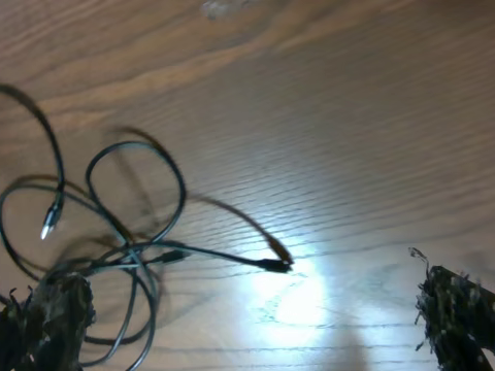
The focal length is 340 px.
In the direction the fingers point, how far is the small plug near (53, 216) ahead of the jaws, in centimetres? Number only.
20.3
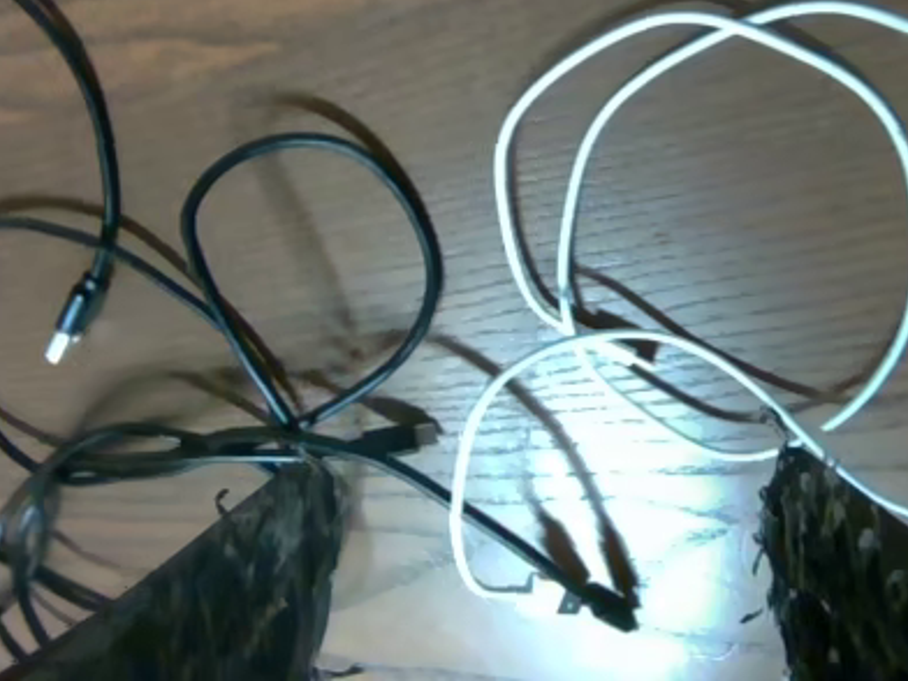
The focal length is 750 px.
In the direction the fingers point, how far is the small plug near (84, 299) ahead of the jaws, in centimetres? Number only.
17.0
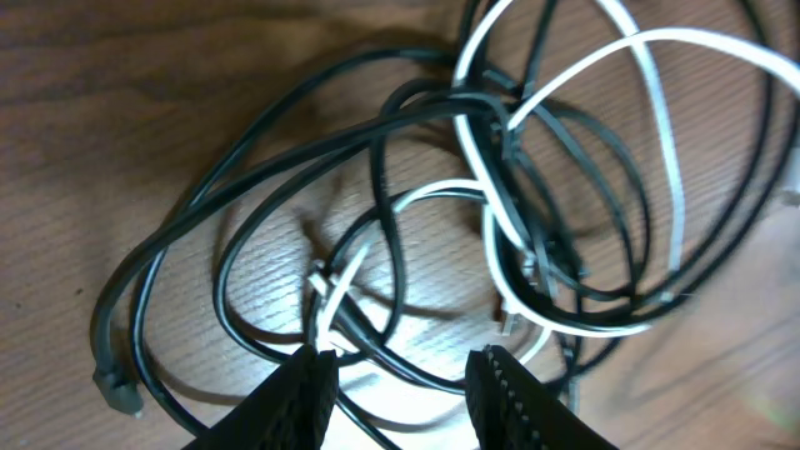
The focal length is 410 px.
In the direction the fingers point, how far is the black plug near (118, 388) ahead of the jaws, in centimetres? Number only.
3.5
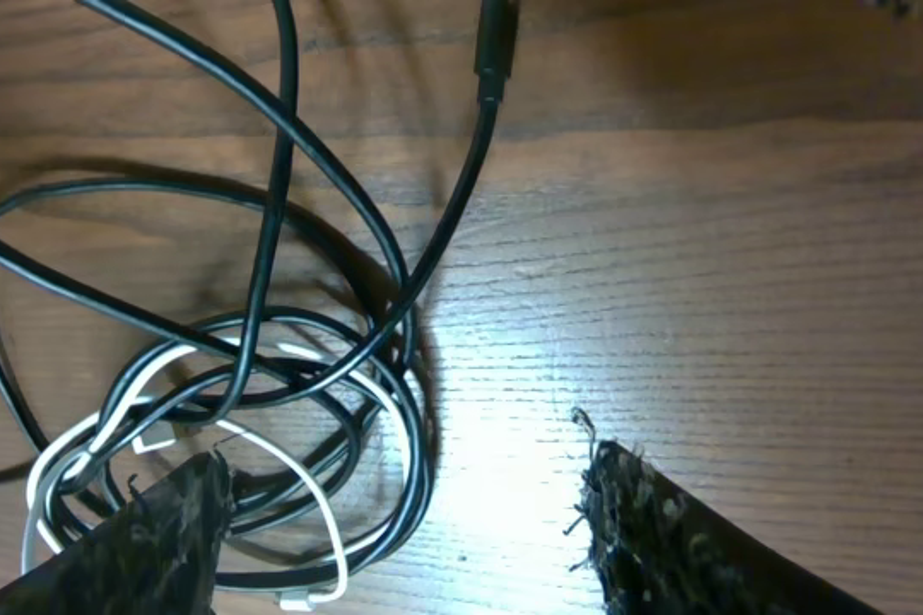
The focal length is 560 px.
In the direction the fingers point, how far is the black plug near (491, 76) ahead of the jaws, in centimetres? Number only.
8.5
